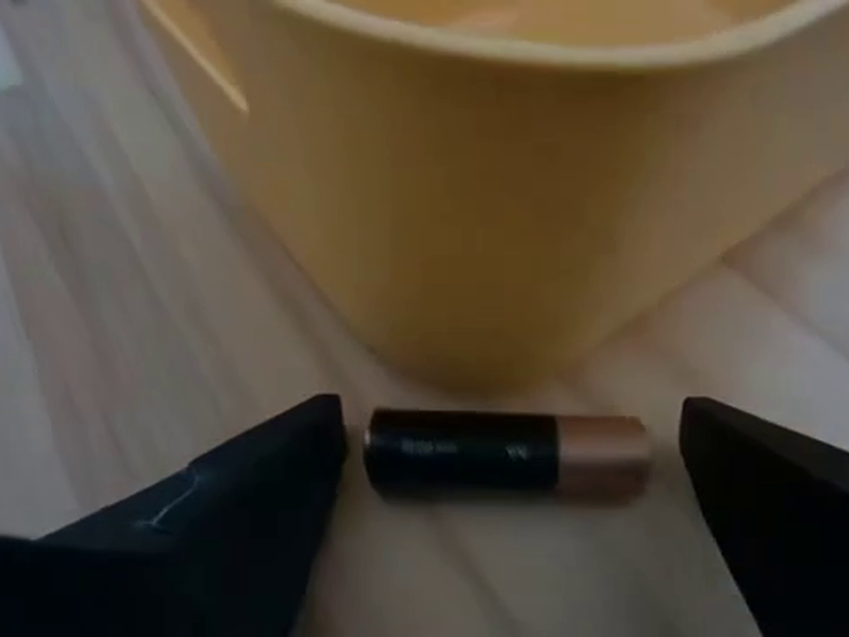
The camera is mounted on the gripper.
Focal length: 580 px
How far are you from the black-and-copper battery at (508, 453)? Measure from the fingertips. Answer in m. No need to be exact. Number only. 0.01
